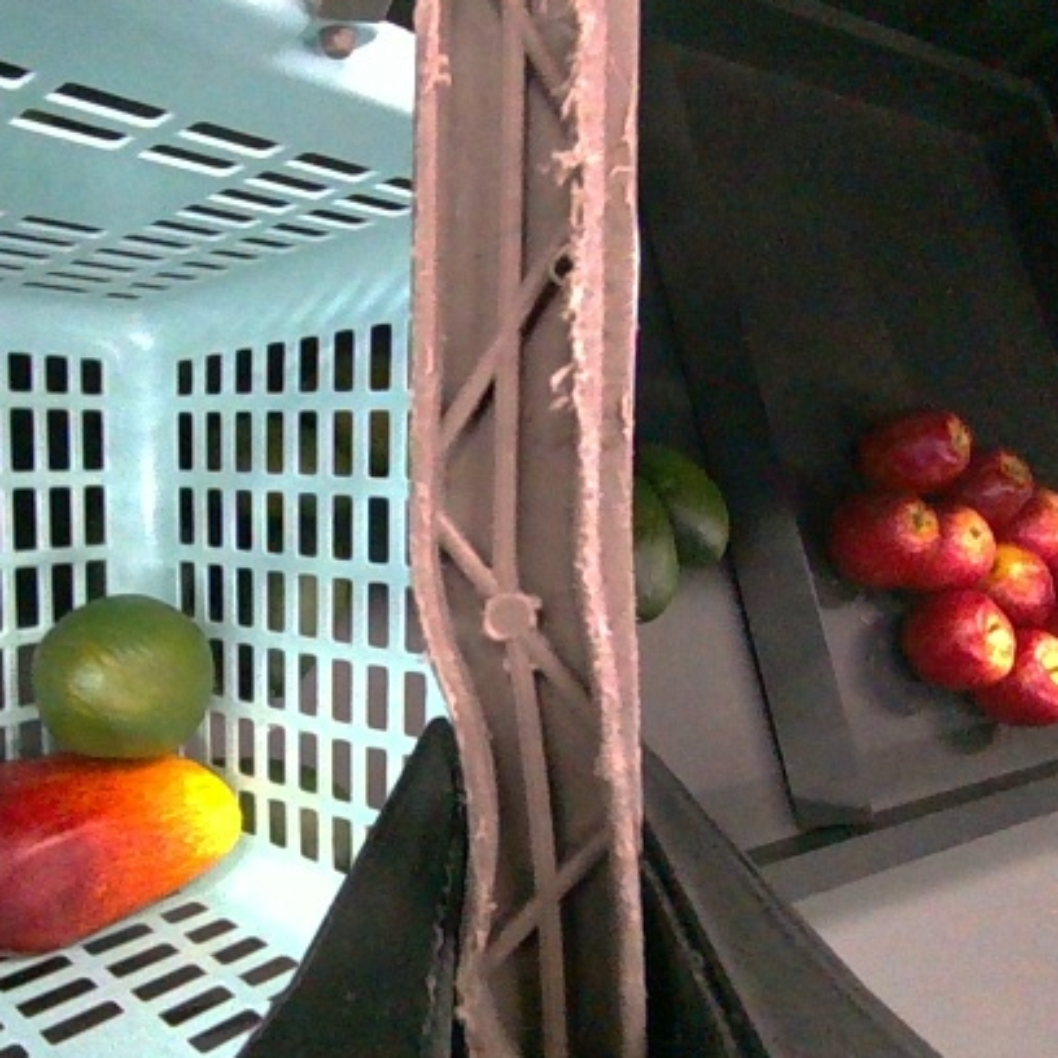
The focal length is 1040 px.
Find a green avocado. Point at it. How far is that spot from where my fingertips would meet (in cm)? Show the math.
Where the fingertips would meet: pixel (508, 774), depth ~ 10.2 cm
Green avocado: pixel (128, 675), depth ~ 32.9 cm
Forward = object depth - fingertip depth = 32.9 - 10.2 = 22.7 cm
Right of the fingertips ~ -10.1 cm
Down from the fingertips ~ 1.7 cm
Distance = sqrt(forward**2 + right**2 + down**2) = sqrt(22.7**2 + (-10.1)**2 + 1.7**2) = 24.9 cm
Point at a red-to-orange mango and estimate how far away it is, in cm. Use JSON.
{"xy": [47, 849], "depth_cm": 30.9}
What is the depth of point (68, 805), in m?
0.319
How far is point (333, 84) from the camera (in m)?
0.201
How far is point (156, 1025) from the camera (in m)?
0.281
